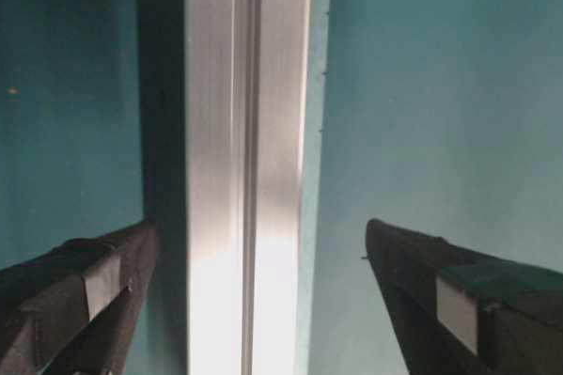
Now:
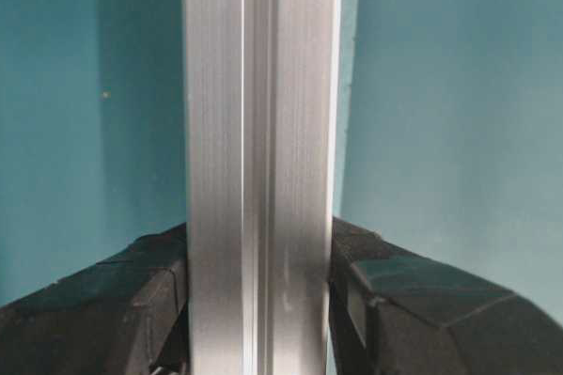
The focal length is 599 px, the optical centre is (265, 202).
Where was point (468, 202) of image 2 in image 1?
[476, 245]
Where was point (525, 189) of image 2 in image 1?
[547, 226]
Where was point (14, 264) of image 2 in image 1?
out of view
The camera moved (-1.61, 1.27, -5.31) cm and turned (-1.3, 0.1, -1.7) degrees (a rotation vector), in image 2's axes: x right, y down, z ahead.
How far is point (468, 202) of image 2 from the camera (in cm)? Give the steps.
In image 1: (476, 245)
Lens distortion: small
With the camera's turn undone = (476, 245) rotated by (1.3, -0.1, 1.7) degrees = (473, 238)
Disparity in y = 238 - 202 = 36 px
Pixels from centre = 238 - 202 = 36 px
Depth = (focal length * move down - pixels from centre * move ahead) / disparity = (599 * 1.27 - 36 * (-5.31)) / 36 = (760.73 - (-191.16)) / 36 = 951.89 / 36 = 26.4 cm
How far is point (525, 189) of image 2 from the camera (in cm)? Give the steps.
In image 1: (547, 226)
Lens distortion: small
With the camera's turn undone = (547, 226) rotated by (1.3, -0.1, 1.7) degrees = (545, 221)
Disparity in y = 221 - 189 = 32 px
Pixels from centre = 221 - 202 = 19 px
Depth = (focal length * move down - pixels from centre * move ahead) / disparity = (599 * 1.27 - 19 * (-5.31)) / 32 = (760.73 - (-100.89)) / 32 = 861.62 / 32 = 26.9 cm
